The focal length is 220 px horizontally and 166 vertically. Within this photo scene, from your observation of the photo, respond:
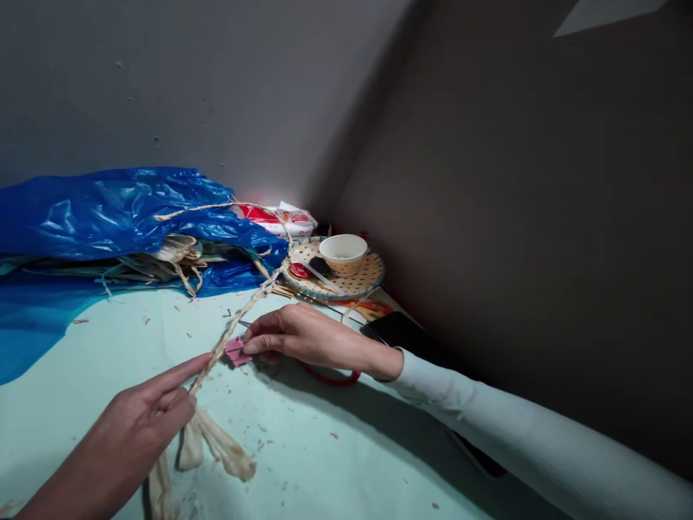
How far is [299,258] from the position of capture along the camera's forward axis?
0.425m

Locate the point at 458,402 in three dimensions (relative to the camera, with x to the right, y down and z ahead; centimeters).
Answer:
(7.5, 13.5, 19.0)

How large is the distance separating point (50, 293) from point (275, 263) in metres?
0.306

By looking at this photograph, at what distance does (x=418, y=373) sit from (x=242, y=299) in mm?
235

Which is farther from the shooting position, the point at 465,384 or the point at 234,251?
the point at 234,251

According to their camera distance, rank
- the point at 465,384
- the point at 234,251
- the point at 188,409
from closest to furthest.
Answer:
1. the point at 188,409
2. the point at 465,384
3. the point at 234,251

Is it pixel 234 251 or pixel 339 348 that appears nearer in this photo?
pixel 339 348

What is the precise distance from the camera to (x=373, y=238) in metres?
0.475

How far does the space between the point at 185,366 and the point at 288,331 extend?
10.2 cm

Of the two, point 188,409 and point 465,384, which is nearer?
point 188,409

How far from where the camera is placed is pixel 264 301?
0.321m

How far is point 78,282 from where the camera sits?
21.6cm

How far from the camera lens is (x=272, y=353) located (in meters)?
0.232

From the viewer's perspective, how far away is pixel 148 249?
210mm

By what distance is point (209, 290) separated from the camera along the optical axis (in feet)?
0.940

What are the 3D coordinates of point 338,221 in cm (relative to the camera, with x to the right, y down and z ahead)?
(-2.1, -13.0, 58.7)

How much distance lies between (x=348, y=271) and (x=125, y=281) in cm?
34.8

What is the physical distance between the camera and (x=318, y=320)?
0.692ft

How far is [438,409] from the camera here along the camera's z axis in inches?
7.68

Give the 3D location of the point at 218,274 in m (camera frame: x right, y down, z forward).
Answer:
(-0.185, 0.028, 0.295)

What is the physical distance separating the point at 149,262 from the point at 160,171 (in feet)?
0.637

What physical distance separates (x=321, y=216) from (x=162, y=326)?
44.1 cm

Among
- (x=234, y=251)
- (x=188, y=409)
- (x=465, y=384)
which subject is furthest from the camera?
(x=234, y=251)
